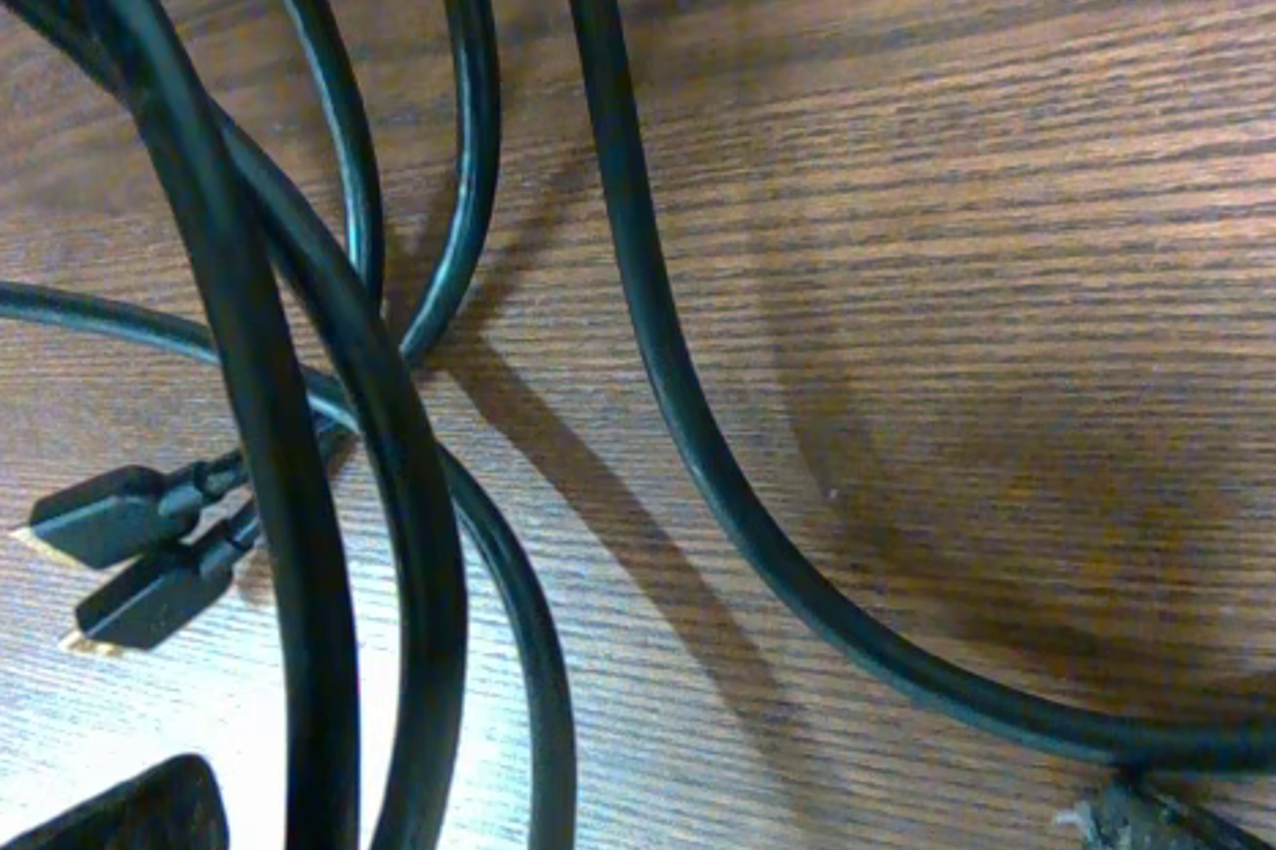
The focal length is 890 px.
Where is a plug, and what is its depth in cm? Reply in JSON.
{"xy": [135, 509], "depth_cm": 14.7}
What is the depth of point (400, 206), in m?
0.142
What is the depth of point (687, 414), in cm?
11.6
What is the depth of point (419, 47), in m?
0.138
